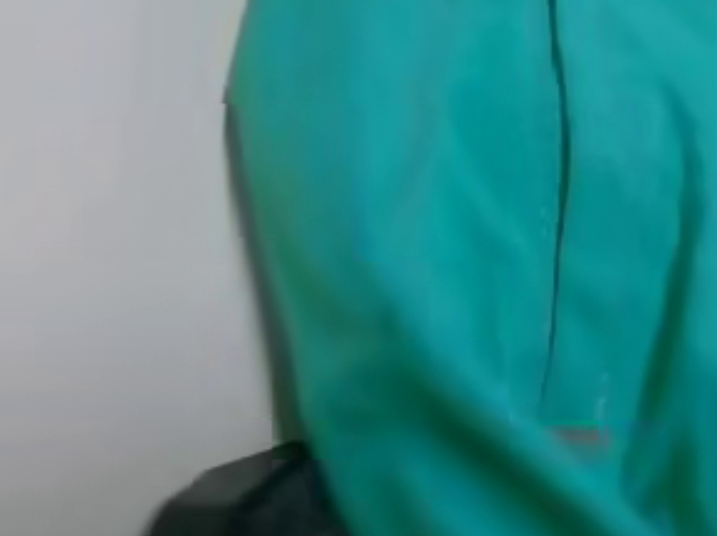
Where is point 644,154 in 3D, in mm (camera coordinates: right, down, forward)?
(33, -13, 112)

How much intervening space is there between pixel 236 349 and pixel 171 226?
0.01 m

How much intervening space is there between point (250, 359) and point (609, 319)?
1.54 inches

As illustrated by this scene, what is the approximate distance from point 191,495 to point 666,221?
0.06m

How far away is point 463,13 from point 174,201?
0.122ft

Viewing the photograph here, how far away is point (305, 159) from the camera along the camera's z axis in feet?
0.32

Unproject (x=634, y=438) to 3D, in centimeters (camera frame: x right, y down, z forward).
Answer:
(3.0, 1.9, 10.4)

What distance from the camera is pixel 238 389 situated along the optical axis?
0.10m

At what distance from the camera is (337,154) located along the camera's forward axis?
9.6cm

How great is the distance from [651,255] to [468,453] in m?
0.03

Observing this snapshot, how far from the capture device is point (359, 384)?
0.09 metres

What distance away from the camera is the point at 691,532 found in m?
0.10

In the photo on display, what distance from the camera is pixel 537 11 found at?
0.11 m

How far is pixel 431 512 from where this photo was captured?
0.09m

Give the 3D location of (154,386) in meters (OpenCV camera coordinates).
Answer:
(-0.020, 0.012, 0.103)

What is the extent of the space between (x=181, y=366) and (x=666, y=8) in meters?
0.07

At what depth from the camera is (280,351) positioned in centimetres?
10.8

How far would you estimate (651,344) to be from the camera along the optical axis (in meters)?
0.11
